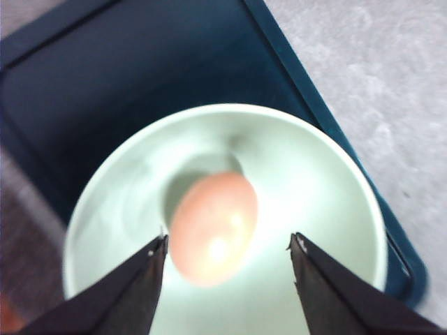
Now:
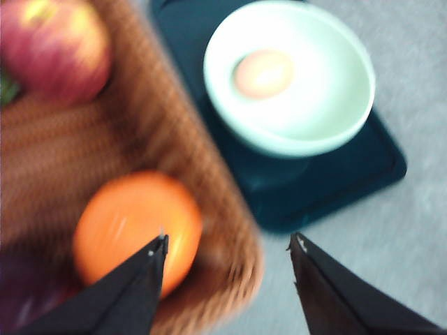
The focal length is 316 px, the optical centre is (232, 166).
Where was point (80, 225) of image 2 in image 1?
out of view
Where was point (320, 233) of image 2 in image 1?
out of view
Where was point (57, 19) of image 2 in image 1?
out of view
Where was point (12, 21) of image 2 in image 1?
out of view
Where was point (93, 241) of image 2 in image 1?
out of view
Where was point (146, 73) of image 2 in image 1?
out of view
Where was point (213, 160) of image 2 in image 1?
out of view
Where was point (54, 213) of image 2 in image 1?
out of view
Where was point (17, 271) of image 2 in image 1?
out of view
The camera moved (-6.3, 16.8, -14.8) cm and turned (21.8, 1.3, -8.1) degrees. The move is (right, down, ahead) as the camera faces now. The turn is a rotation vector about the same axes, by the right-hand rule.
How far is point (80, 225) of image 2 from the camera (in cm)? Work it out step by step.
Match in image 1: out of view, so can't triangulate
Depth ≈ 19.2 cm
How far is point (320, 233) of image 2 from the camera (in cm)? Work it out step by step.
Match in image 1: out of view, so can't triangulate
Depth ≈ 28.0 cm
